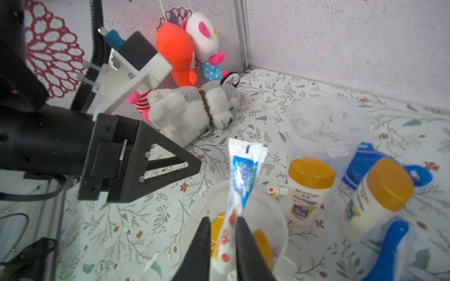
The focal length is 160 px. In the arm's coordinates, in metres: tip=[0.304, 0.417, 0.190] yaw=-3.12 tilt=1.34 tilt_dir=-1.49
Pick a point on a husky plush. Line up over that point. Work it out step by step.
Husky plush: pixel (195, 109)
Where the gripper would land: below the image
Error right in the image ≈ -0.090 m
Error up in the image ≈ 0.284 m
Image right, in the arm's axes = (cos(yaw), sin(yaw)) = (cos(-3.12), sin(-3.12)) = (-1.000, -0.022)
Image up, in the arm's axes = (-sin(yaw), cos(yaw)) = (0.022, -1.000)
Move = error right × image right + error up × image up = -0.090 × (-1.000, -0.022) + 0.284 × (0.022, -1.000) = (0.096, -0.282) m
New position = tip + move = (0.304, 0.417) + (0.096, -0.282) = (0.400, 0.135) m
Distance to move = √(0.096² + (-0.282)²) = 0.298 m
Lined up before the move (within 0.02 m)? 0.298 ≥ 0.02, so no
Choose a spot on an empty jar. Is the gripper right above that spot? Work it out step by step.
Empty jar: pixel (326, 122)
Where the gripper would land: below the image
Error right in the image ≈ 0.113 m
Error up in the image ≈ 0.111 m
Image right, in the arm's axes = (cos(yaw), sin(yaw)) = (cos(-3.12), sin(-3.12)) = (-1.000, -0.022)
Image up, in the arm's axes = (-sin(yaw), cos(yaw)) = (0.022, -1.000)
Move = error right × image right + error up × image up = 0.113 × (-1.000, -0.022) + 0.111 × (0.022, -1.000) = (-0.111, -0.113) m
New position = tip + move = (0.304, 0.417) + (-0.111, -0.113) = (0.193, 0.304) m
Distance to move = √((-0.111)² + (-0.113)²) = 0.158 m
Lined up (within 0.02 m)? 0.158 ≥ 0.02, so no
